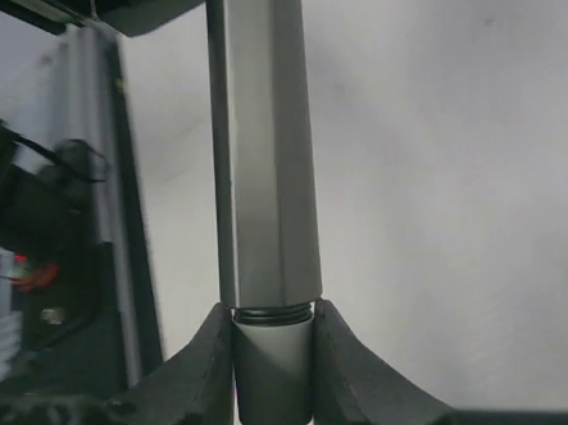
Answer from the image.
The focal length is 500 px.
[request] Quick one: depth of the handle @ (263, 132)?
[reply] About 12.1 centimeters.
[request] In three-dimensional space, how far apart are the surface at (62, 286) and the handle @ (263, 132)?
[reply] About 31.6 centimeters.
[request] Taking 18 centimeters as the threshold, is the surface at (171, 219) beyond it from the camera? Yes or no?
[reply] Yes.
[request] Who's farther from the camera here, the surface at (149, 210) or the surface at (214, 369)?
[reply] The surface at (149, 210).
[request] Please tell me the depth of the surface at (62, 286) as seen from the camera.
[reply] About 37.8 centimeters.
